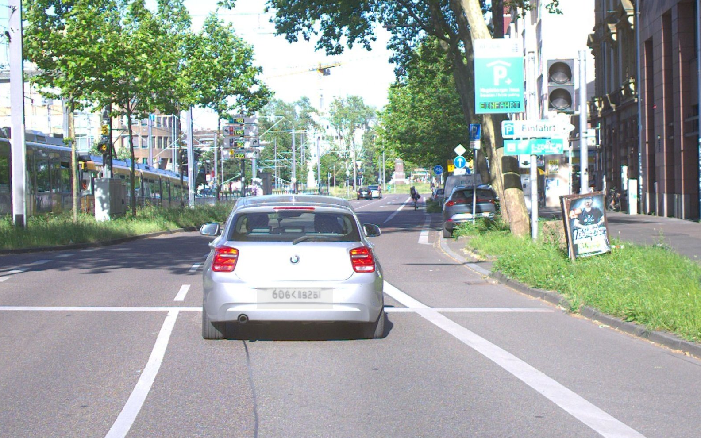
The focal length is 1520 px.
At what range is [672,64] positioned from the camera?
186 feet

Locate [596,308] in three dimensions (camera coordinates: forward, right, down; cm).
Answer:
(1760, 286, 103)

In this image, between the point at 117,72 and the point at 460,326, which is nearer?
the point at 460,326

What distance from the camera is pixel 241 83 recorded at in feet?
225

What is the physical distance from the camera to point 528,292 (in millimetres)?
21415

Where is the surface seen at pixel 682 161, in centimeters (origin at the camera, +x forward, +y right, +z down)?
(5563, 1218, -209)

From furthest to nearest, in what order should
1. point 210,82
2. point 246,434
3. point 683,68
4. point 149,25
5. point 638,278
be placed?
point 210,82, point 683,68, point 149,25, point 638,278, point 246,434

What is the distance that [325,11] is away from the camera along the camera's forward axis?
189 ft

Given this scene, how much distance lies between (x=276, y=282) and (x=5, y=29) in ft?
89.1

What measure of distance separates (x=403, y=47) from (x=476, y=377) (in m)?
58.6

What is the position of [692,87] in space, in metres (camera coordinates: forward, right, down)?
(51.88, 11.74, -4.47)

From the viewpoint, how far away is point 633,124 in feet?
231

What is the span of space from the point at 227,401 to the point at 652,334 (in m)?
5.64

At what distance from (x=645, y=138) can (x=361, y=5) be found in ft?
62.2

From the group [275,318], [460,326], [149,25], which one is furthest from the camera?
[149,25]

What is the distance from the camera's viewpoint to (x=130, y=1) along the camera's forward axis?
5073 centimetres

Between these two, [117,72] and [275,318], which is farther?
[117,72]

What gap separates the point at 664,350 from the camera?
14069 millimetres

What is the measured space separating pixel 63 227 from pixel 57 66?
20.1ft

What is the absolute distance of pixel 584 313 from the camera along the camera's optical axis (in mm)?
17909

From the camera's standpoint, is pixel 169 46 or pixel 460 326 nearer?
pixel 460 326

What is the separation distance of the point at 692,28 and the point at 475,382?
42.2m

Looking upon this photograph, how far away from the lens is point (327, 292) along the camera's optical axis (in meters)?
13.6
